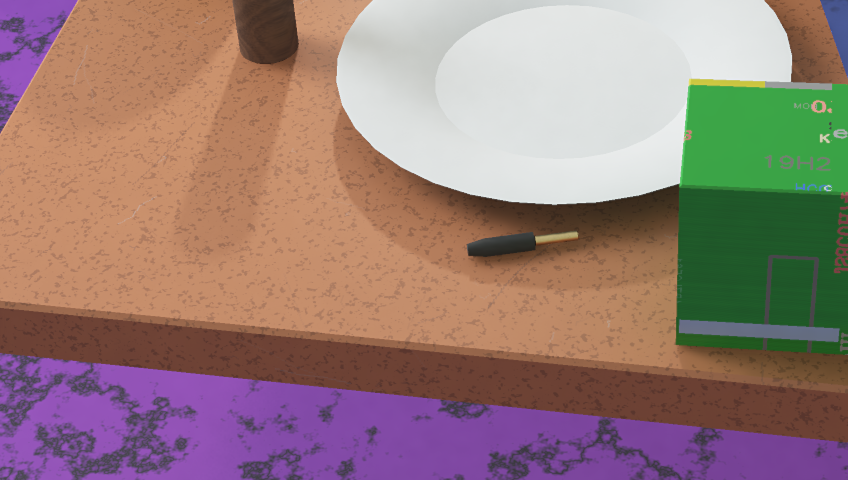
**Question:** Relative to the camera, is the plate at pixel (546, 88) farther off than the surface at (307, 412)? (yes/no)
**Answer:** No.

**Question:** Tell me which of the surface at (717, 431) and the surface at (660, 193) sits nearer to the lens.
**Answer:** surface at (660, 193)

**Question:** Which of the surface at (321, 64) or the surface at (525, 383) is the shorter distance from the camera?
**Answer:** surface at (525, 383)

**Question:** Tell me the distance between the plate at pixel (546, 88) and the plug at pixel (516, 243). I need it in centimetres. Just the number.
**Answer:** 10.4

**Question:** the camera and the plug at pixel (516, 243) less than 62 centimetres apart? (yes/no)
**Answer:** No.

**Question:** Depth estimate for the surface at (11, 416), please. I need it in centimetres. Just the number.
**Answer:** 183.1

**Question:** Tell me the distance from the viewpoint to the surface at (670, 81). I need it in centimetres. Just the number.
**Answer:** 87.6

